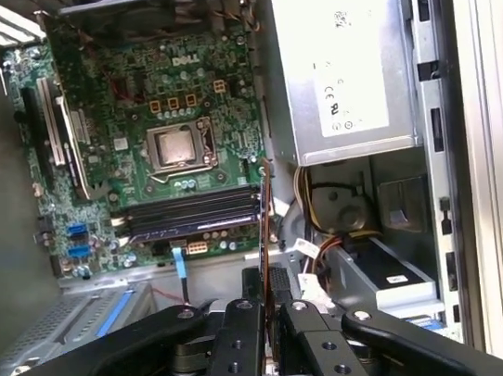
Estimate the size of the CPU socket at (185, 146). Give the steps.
Physical size ~ 6.7 cm
Opposite edges: (148, 152), (213, 142)
Size in the image = sqrt((213 - 148)**2 + (152 - 142)**2) = 66 px
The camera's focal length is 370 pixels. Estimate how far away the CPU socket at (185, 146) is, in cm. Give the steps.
Depth = focal length * physical size / size in the image = 370 * 6.7 / 66 = 37.6 cm
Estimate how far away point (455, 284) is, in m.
0.24
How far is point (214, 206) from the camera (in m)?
0.38
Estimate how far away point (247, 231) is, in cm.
38.8
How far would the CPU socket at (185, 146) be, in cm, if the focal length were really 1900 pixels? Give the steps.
Depth = focal length * physical size / size in the image = 1900 * 6.7 / 66 = 192.9 cm
